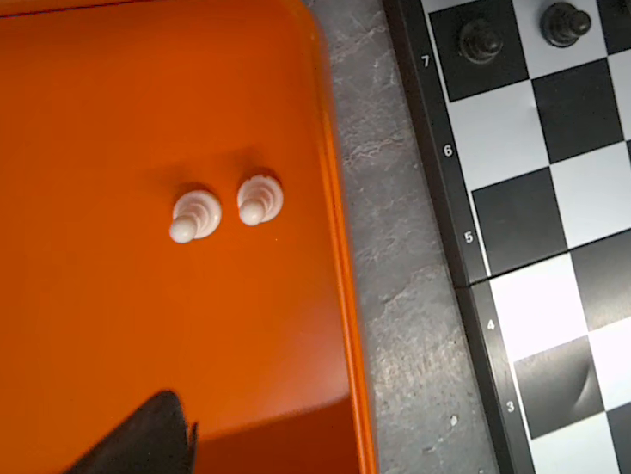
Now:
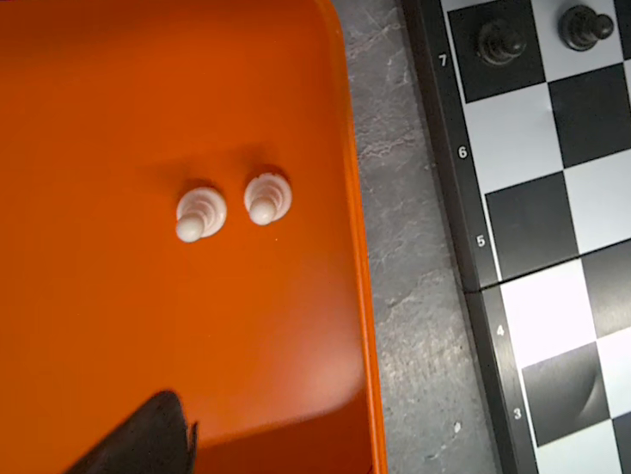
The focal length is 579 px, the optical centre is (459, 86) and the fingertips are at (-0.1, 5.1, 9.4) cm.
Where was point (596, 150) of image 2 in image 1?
[582, 144]
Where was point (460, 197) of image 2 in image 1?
[447, 194]
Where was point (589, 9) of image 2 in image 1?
[569, 6]
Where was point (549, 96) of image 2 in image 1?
[533, 93]
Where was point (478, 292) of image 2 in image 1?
[468, 288]
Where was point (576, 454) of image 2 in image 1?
[571, 446]
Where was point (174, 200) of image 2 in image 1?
[170, 203]
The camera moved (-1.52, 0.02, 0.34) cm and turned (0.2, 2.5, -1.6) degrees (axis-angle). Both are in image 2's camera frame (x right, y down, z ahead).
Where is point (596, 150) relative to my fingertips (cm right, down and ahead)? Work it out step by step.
In image 1: (582, 144)
Lens distortion: small
With the camera's turn undone = (582, 144) rotated by (-0.2, -2.5, 1.6) degrees = (554, 149)
Parallax in x = 554 - 596 = -42 px
Pixels from centre = 554 - 459 = 95 px
Depth = (focal length × move right - pixels from centre × move ahead) / parallax = (579 × (-1.52) - 95 × 0.34) / (-42) = (-880.08 - 32.3) / (-42) = -912.38 / (-42) = 21.7 cm
Right of the camera ≈ 5.1 cm
Down from the camera ≈ 2.2 cm
Offset = (right, down, depth) - fingertips = (5.1, 2.2, 21.7) - (-0.1, 5.1, 9.4) = (5.2, -2.9, 12.3) cm
Between the fingers? no
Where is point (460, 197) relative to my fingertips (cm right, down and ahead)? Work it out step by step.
In image 1: (447, 194)
Lens distortion: small
With the camera's turn undone = (447, 194) rotated by (-0.2, -2.5, 1.6) degrees = (419, 196)
Parallax in x = 419 - 460 = -41 px
Pixels from centre = 419 - 459 = -40 px
Depth = (focal length × move right - pixels from centre × move ahead) / parallax = (579 × (-1.52) - (-40) × 0.34) / (-41) = (-880.08 - (-13.6)) / (-41) = -866.48 / (-41) = 21.1 cm
Right of the camera ≈ 0.0 cm
Down from the camera ≈ 3.8 cm
Offset = (right, down, depth) - fingertips = (0.0, 3.8, 21.1) - (-0.1, 5.1, 9.4) = (0.1, -1.3, 11.7) cm
Between the fingers? no
